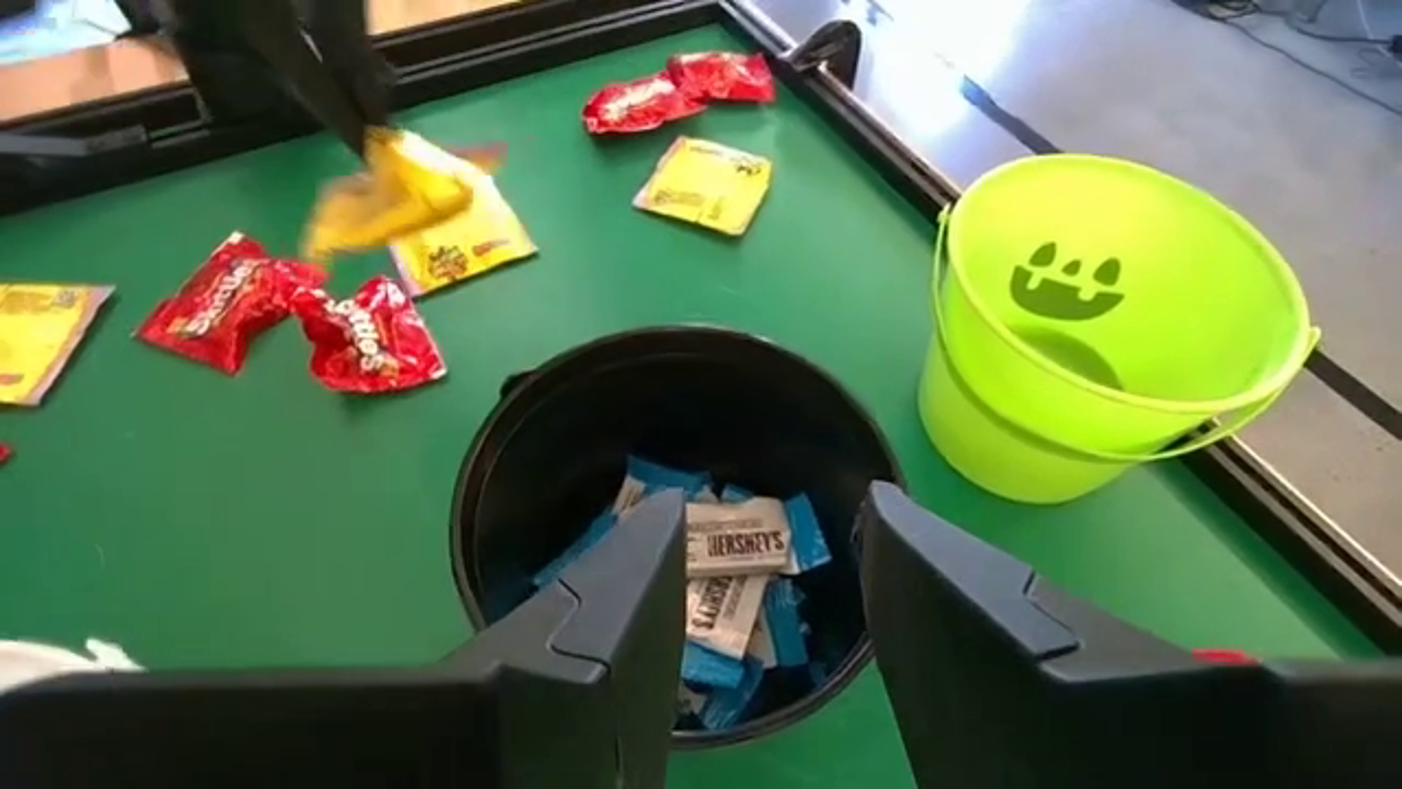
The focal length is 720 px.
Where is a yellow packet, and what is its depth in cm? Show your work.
Location: (708, 185)
Edges: (656, 169), (761, 199)
Size in pixels = sqrt((761 - 656)^2 + (199 - 169)^2) = 109 px
Physical size ≈ 7.6 cm
Depth = focal length * physical size / size in pixels = 720 * 7.6 / 109 = 50.2 cm
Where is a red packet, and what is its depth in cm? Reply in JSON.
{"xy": [377, 353], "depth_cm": 37.8}
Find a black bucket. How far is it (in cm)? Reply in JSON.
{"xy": [688, 395], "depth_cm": 29.5}
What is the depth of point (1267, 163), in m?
1.976
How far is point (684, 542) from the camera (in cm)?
8.8
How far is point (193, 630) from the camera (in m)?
0.308
